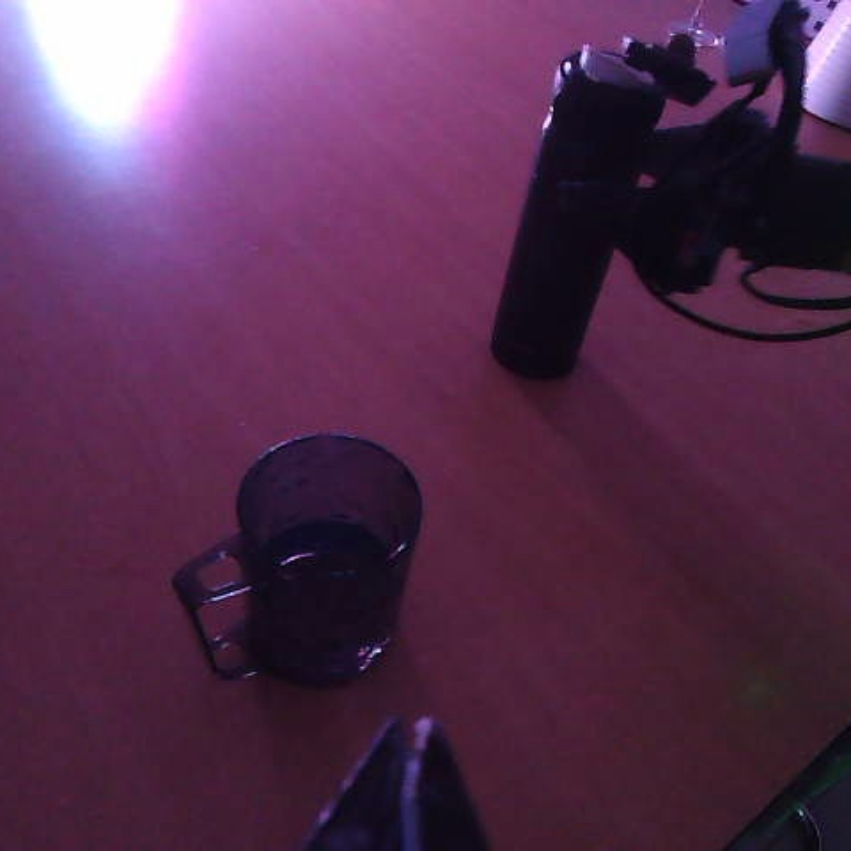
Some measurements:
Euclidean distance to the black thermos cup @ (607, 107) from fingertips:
41 centimeters
